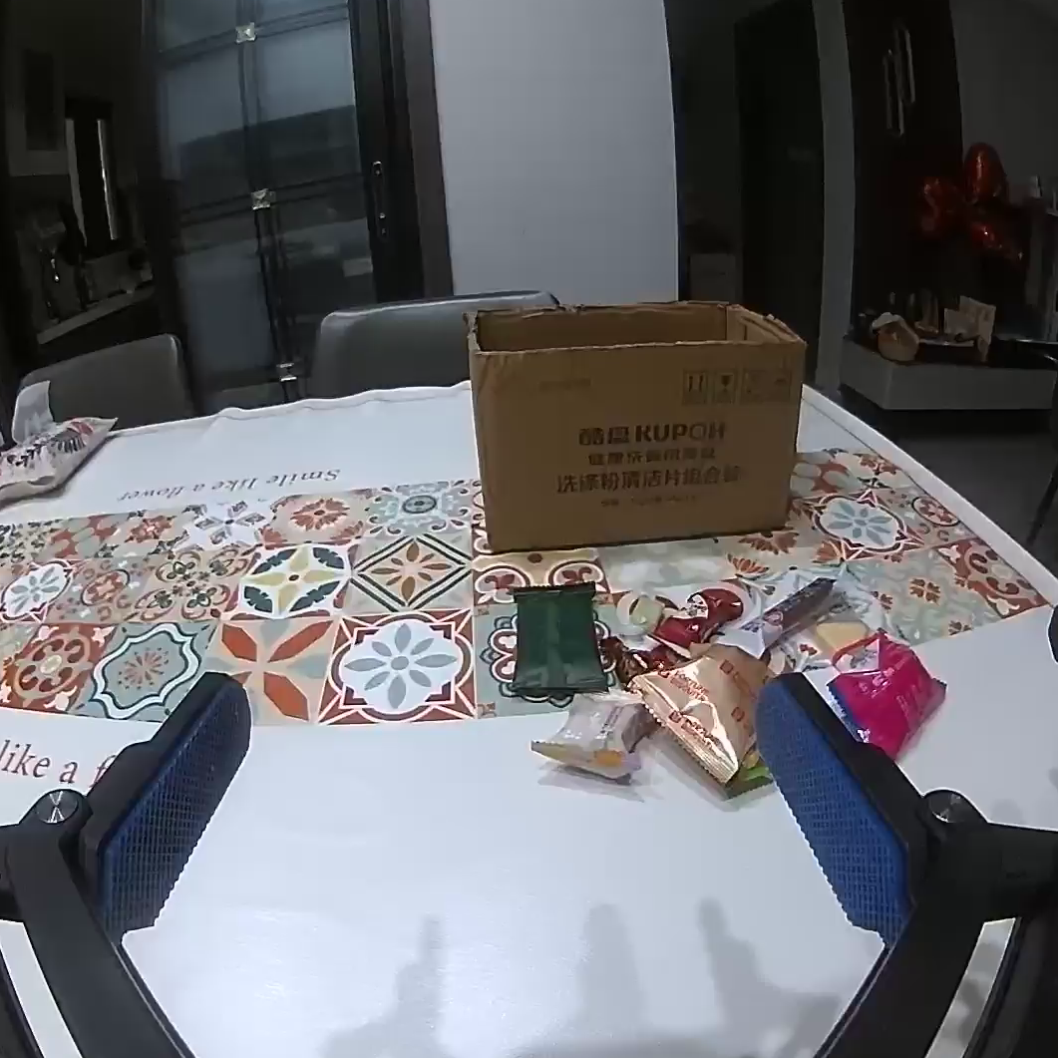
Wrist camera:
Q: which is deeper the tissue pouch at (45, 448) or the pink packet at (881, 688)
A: tissue pouch
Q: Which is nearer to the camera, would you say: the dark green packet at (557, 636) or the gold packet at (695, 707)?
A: gold packet
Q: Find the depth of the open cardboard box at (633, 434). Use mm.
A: 400
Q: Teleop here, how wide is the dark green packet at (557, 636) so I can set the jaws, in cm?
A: 4.7
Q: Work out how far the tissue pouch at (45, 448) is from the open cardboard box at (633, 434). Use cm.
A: 70.1
